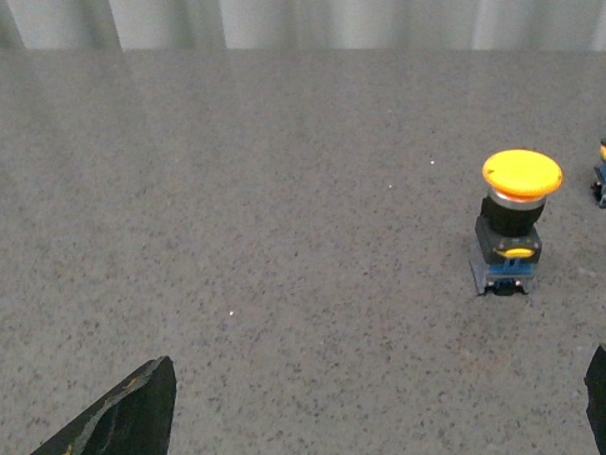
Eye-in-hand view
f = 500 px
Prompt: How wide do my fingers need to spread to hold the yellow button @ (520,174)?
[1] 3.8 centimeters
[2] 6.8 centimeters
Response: 1

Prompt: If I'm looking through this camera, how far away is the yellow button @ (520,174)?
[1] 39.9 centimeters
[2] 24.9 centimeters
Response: 2

